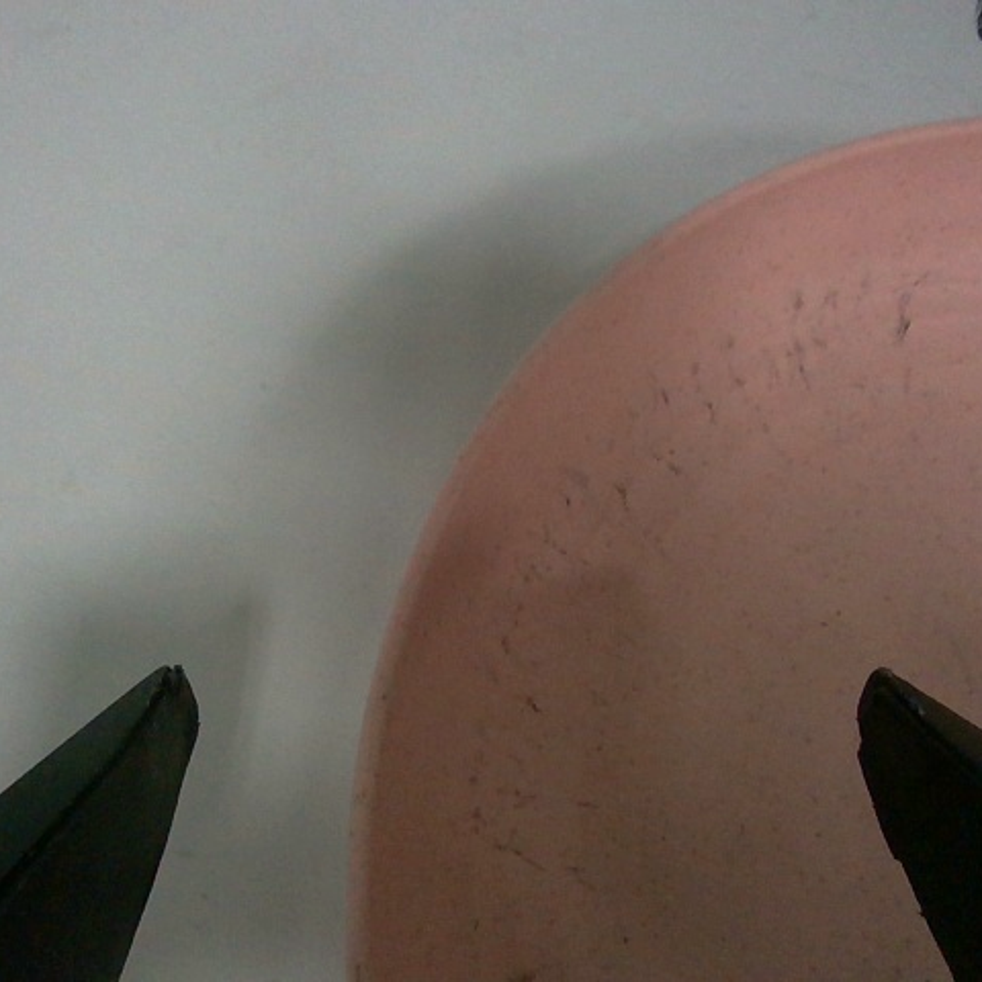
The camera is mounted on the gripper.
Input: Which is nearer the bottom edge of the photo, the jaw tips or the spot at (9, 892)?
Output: The spot at (9, 892)
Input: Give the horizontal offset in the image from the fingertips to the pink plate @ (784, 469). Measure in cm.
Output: Right: 5.0 cm
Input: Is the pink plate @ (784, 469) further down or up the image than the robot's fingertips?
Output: Up
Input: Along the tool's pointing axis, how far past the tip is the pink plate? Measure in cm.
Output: 4.4 cm
